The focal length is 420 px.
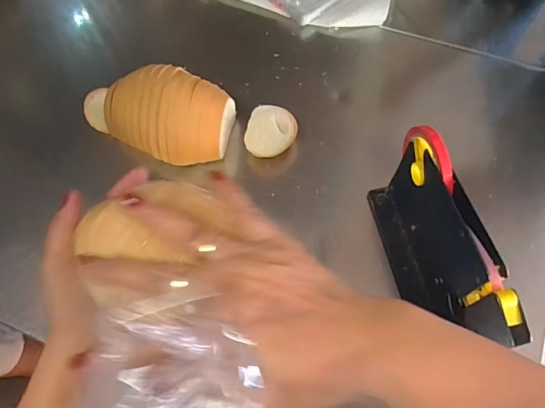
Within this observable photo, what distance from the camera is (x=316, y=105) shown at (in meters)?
0.601

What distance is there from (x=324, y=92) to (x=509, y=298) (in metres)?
0.381

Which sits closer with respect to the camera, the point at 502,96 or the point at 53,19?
the point at 502,96

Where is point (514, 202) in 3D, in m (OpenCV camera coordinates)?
(0.303, -0.002, 0.527)

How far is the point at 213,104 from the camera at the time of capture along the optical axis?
20.22 inches

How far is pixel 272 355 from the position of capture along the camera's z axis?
0.625 ft

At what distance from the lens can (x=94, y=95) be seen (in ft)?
1.912

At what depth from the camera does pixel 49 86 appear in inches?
46.12

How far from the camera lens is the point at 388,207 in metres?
0.525

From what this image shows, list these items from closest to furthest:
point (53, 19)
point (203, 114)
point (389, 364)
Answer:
point (389, 364), point (203, 114), point (53, 19)

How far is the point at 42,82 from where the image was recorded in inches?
45.17

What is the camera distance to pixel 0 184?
3.684ft

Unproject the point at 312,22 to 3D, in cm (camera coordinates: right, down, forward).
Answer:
(6.2, -28.1, 64.8)

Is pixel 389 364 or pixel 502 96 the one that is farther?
pixel 502 96

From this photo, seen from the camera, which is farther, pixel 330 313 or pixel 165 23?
pixel 165 23

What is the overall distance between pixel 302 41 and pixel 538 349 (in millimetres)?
517

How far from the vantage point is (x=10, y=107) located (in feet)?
3.535

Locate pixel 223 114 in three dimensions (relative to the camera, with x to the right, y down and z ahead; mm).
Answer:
(-62, -114, 530)

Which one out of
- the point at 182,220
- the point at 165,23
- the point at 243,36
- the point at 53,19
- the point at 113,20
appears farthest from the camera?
the point at 165,23

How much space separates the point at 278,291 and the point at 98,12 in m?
1.309

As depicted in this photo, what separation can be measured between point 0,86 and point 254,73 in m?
0.767

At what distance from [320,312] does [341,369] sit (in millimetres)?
28

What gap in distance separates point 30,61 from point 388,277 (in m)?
1.073
